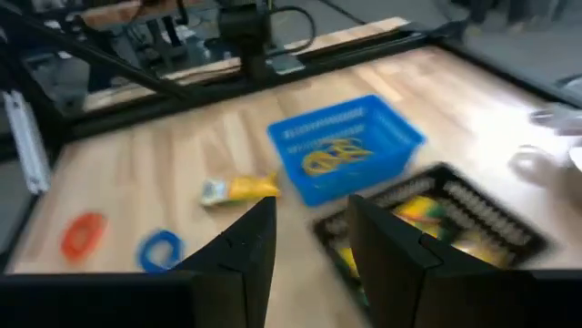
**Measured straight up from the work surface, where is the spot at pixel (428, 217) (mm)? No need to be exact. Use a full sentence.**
Measured up from the work surface, the spot at pixel (428, 217) is at 42 mm.

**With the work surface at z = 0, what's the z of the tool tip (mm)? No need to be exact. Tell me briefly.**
The fingertips are 186 mm off the work surface.

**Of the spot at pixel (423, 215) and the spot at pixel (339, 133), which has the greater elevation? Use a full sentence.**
Of the spot at pixel (423, 215) and the spot at pixel (339, 133), the spot at pixel (423, 215) is higher.

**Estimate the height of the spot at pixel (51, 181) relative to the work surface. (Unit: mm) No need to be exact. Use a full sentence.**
The spot at pixel (51, 181) is 0 mm above the work surface.

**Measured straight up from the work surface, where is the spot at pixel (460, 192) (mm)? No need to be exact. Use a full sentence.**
The spot at pixel (460, 192) is 37 mm above the work surface.

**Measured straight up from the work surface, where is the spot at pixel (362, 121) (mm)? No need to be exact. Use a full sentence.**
Measured up from the work surface, the spot at pixel (362, 121) is at 25 mm.

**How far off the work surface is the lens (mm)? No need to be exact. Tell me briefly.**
The lens's height over the work surface is 274 mm.

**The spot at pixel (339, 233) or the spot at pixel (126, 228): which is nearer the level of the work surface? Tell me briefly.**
The one that's lower is the spot at pixel (126, 228).

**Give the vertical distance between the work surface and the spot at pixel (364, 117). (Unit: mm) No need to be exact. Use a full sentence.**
Measured up from the work surface, the spot at pixel (364, 117) is at 31 mm.

